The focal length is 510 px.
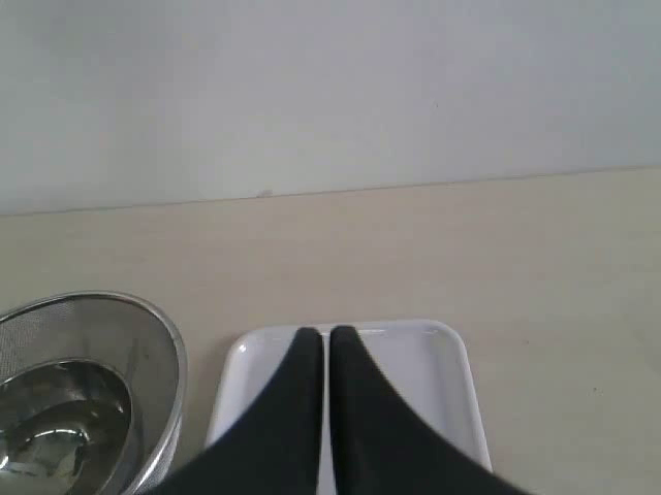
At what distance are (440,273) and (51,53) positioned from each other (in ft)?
1.51

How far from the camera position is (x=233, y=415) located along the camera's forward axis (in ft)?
1.34

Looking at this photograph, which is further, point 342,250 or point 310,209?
point 310,209

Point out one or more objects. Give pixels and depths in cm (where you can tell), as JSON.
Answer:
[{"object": "mesh bowl", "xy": [156, 352]}, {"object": "tray", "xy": [439, 383], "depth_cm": 40.4}]

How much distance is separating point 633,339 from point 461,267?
154mm

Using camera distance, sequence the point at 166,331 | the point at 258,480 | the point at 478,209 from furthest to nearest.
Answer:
the point at 478,209 → the point at 166,331 → the point at 258,480

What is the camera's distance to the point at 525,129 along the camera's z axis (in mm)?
560

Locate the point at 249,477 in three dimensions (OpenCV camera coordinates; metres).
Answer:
(-0.009, 0.030, 0.061)

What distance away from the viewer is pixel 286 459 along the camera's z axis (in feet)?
0.22

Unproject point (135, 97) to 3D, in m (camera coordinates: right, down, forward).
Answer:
(-0.212, -0.140, 0.563)

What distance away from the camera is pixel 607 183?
22.72 inches

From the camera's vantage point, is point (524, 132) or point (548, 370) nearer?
point (548, 370)

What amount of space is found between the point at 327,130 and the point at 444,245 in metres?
0.18

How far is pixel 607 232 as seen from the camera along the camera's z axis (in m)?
0.51

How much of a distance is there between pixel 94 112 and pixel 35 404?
0.33m

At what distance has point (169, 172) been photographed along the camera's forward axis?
62.8cm

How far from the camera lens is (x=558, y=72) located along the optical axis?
0.52 meters

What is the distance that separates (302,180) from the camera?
2.051 feet
